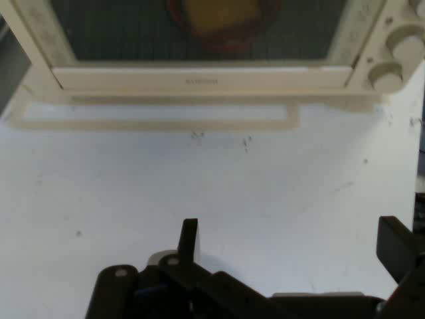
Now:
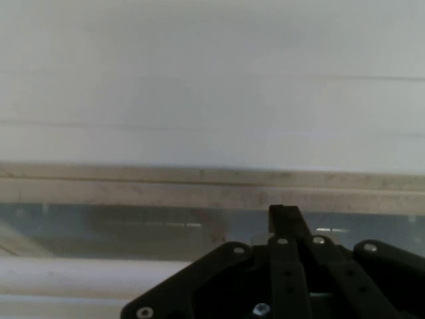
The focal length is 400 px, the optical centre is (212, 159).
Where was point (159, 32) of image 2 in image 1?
out of view
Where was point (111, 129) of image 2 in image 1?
out of view
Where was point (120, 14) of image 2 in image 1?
out of view
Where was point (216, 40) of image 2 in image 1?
out of view
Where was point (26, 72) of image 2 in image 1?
out of view
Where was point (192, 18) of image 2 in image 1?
out of view
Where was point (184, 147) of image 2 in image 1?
out of view
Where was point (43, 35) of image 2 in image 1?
out of view
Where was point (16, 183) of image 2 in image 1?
out of view
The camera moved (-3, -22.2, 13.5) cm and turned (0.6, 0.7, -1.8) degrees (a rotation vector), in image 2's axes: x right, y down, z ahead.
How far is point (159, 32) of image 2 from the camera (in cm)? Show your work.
In image 1: out of view, so can't triangulate
Depth by eye ≈ 22.7 cm
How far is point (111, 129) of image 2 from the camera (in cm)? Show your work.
In image 1: out of view, so can't triangulate
Depth by eye ≈ 20.1 cm
